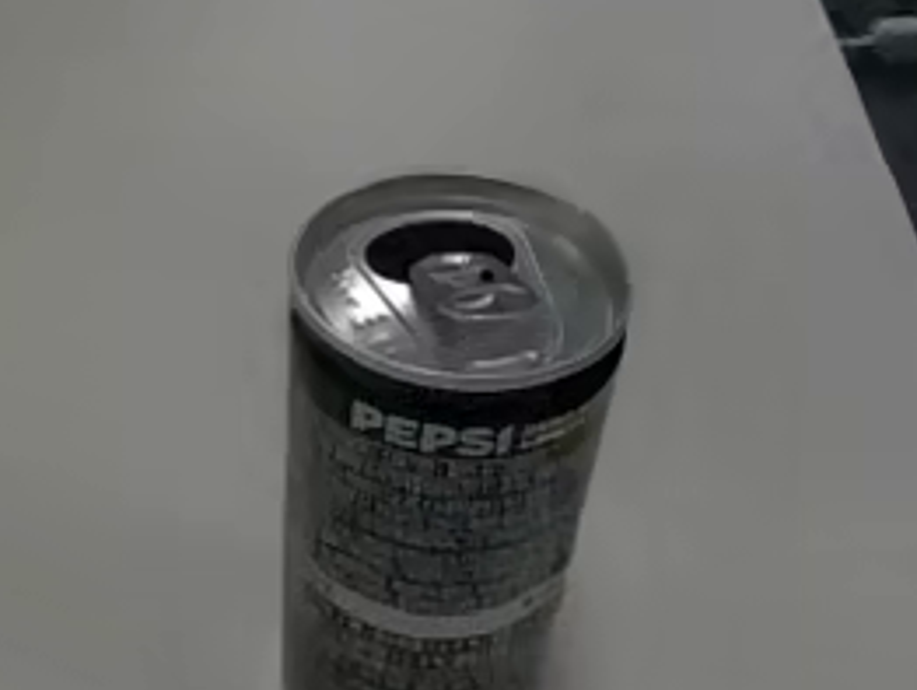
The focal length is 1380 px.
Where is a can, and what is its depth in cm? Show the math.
Pixel: (449, 485)
Opposite edges: (284, 476), (589, 483)
Span in the image = √((589 − 284)² + (483 − 476)²) = 305 px
Physical span ≈ 5.0 cm
Depth = focal length × physical span / span in the image = 1380 × 5.0 / 305 = 22.6 cm
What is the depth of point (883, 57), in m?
2.129
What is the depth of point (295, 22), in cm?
47.9
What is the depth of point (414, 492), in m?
0.209
